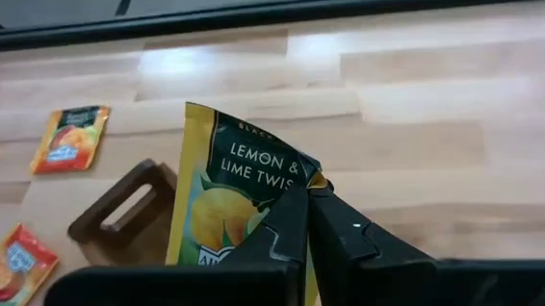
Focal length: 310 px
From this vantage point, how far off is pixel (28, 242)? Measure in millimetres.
275
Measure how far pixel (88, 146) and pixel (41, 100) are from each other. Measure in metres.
0.106
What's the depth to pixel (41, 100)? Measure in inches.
14.2
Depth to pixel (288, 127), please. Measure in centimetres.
29.0
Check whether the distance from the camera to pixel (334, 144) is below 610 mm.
yep
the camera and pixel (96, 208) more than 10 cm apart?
yep
